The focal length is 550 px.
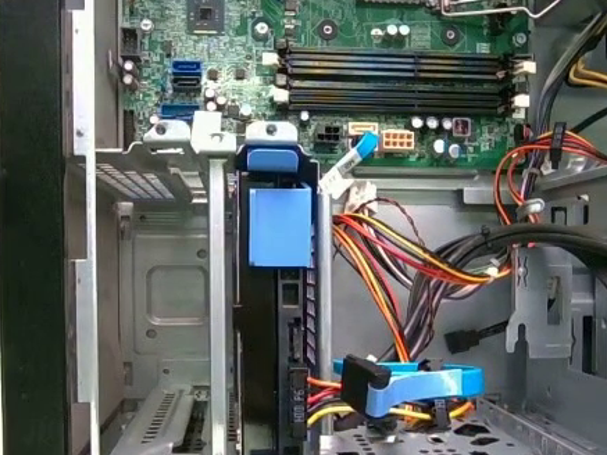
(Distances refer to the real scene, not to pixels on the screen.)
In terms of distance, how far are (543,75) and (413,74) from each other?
0.089 m

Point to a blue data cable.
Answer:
[411,389]

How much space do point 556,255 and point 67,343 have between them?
0.249 m

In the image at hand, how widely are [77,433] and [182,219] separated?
182 millimetres

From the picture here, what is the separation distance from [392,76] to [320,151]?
0.061 meters

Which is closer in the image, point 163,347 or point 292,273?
point 292,273

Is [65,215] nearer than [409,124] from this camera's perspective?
Yes

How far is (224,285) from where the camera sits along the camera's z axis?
18.3cm

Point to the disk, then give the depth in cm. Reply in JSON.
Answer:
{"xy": [278, 337], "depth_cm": 18.6}

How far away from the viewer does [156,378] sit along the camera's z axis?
1.056 ft

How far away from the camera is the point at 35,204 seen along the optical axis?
0.159 m

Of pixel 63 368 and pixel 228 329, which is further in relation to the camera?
pixel 228 329

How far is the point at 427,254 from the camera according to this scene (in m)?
0.266

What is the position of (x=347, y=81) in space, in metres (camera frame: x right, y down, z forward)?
(0.026, -0.085, 0.330)

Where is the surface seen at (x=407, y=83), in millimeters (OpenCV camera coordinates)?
(61, -84, 334)

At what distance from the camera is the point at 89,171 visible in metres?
0.167

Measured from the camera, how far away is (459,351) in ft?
1.138

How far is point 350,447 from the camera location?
0.865 ft

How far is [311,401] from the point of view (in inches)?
7.16
